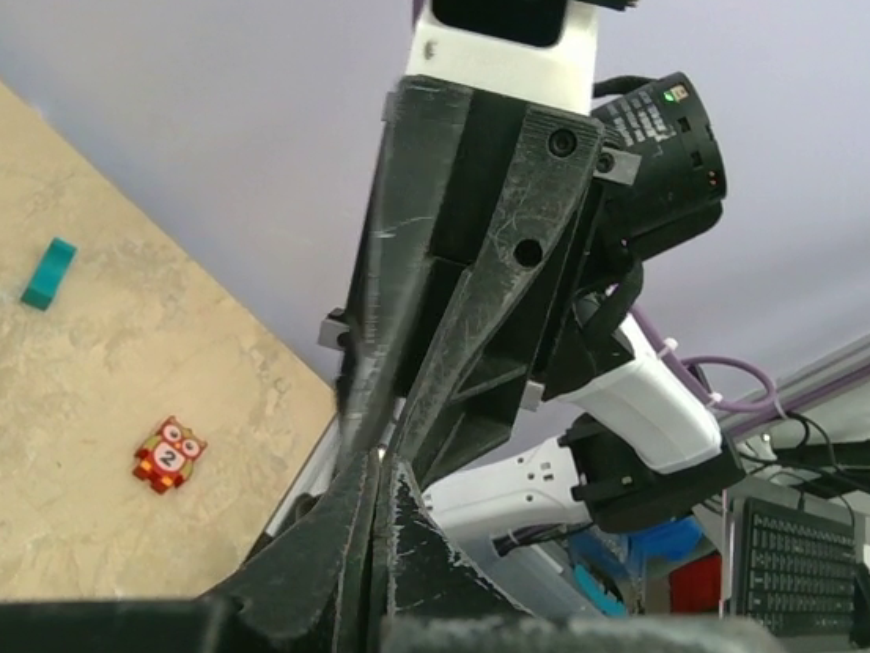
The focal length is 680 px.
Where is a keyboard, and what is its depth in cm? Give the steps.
Pixel: (792, 578)
Edges: (789, 635), (800, 512)
Span in the image = √((800 - 789)² + (635 - 512)²) = 123 px
Real span ≈ 12.9 cm
Depth = focal length · real span / span in the image = 680 · 12.9 / 123 = 71.3 cm
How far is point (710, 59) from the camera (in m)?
0.597
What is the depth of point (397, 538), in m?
0.096
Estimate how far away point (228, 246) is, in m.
0.861
